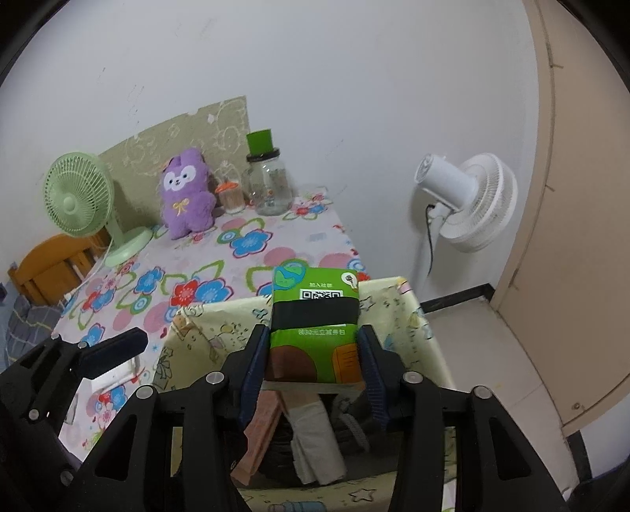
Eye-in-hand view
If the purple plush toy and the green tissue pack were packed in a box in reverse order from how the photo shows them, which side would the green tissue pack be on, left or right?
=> left
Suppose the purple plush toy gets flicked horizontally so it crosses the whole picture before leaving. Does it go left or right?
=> right
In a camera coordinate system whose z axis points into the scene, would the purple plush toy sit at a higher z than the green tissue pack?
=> yes
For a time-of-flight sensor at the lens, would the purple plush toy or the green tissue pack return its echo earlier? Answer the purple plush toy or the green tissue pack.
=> the green tissue pack
